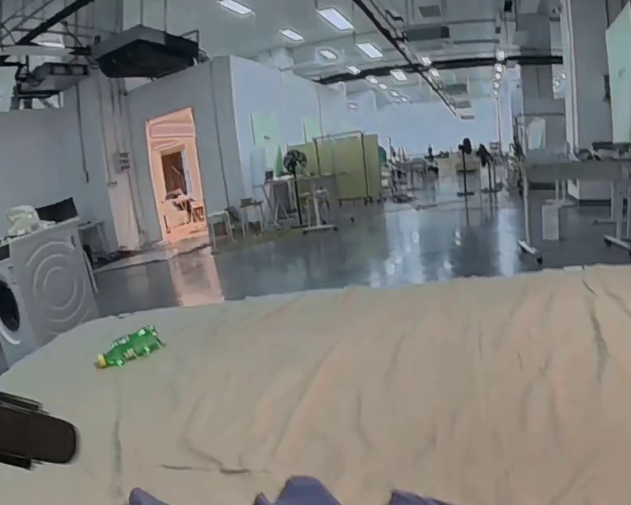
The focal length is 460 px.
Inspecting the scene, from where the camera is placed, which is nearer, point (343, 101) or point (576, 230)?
point (576, 230)

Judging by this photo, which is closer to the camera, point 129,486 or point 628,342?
point 129,486

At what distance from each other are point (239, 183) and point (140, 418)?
7045 mm

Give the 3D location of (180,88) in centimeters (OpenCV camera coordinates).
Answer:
(-243.5, -283.2, 762.5)

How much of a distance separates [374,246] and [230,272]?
148.7 cm

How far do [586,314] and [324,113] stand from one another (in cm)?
750.3

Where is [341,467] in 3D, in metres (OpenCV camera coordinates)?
(0.020, 0.238, 0.474)

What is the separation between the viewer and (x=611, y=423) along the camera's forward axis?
41.9 cm

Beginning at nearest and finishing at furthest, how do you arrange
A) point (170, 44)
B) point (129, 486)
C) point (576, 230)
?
1. point (129, 486)
2. point (576, 230)
3. point (170, 44)

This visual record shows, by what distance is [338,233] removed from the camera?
5.624m

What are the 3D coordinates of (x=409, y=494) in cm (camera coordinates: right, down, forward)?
(8.3, 23.7, 39.9)

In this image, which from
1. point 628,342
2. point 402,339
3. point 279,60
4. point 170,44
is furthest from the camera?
point 279,60

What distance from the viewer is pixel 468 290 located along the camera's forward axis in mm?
1014

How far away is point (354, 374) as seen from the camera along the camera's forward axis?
696 millimetres

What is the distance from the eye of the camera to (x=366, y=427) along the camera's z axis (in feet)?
1.778

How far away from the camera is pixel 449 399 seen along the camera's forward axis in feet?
1.839

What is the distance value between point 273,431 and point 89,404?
451mm

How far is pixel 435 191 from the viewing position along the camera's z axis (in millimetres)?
6994

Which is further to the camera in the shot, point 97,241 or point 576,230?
point 97,241

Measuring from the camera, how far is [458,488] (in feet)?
1.288

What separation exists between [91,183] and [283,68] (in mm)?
3797

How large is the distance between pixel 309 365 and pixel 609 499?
1.759 feet

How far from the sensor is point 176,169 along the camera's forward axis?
8054 mm
